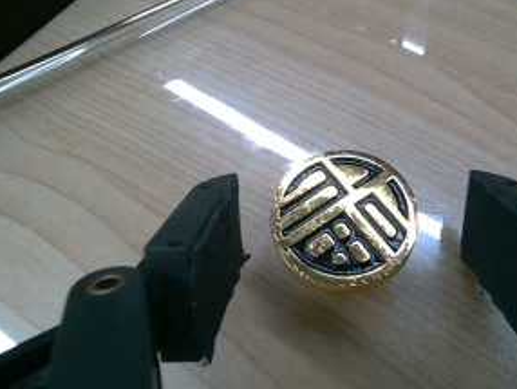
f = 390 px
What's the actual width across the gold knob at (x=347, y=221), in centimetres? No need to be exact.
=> 4
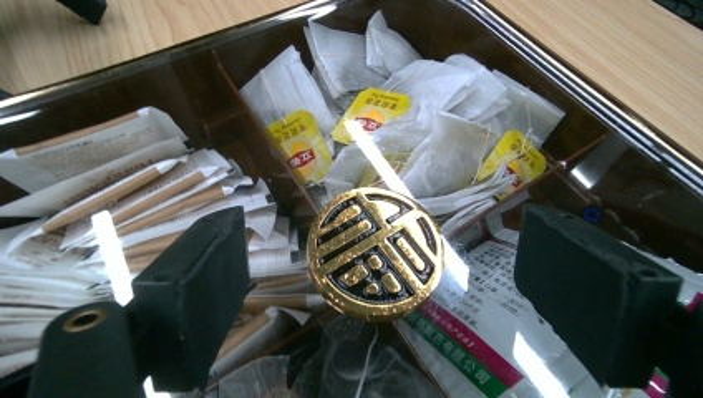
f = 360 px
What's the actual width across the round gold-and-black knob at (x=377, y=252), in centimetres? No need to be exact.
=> 3
